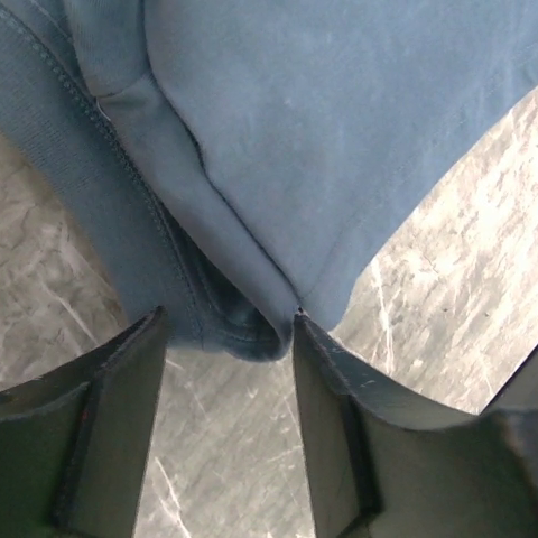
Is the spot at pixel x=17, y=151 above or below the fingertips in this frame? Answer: Above.
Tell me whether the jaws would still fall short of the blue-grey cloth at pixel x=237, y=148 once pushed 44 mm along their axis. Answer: No.
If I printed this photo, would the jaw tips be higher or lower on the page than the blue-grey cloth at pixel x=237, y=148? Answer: Lower.
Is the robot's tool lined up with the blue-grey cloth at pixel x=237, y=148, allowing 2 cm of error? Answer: No.
